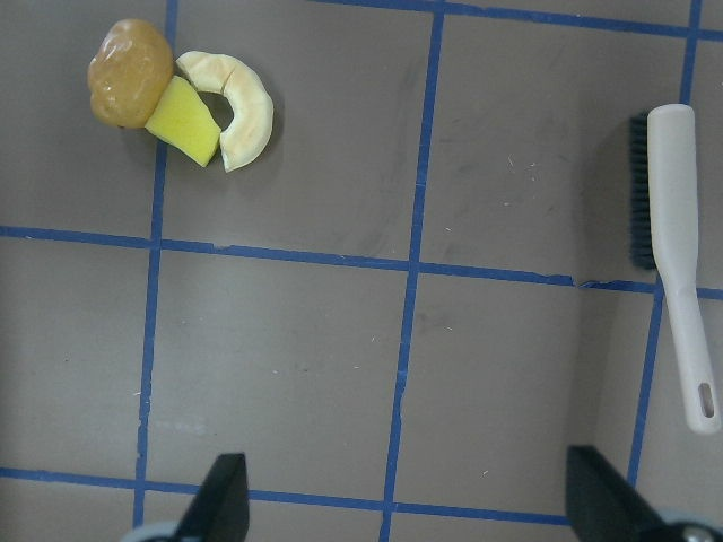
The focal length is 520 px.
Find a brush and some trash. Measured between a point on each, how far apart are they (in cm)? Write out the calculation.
Brush: at (677, 259), depth ≈ 43.8 cm
Trash: at (180, 107), depth ≈ 45.6 cm
Offset in the image plane ≈ 44.2 cm
Depth offset = 45.6 − 43.8 = 1.8 cm
Straight-line distance = √(offset in the image plane² + depth offset²) = √(44.2² + 1.8²) = 44.2 cm
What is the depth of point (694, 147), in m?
0.437
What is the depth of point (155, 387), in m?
0.503
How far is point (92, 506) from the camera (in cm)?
51.4
